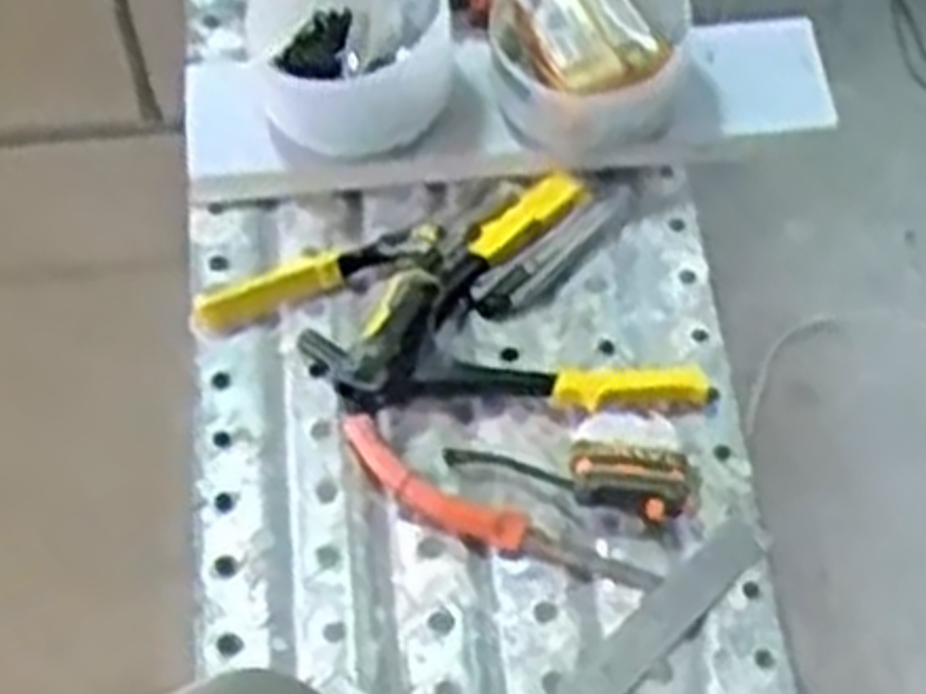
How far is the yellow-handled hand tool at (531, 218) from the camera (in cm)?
117.9
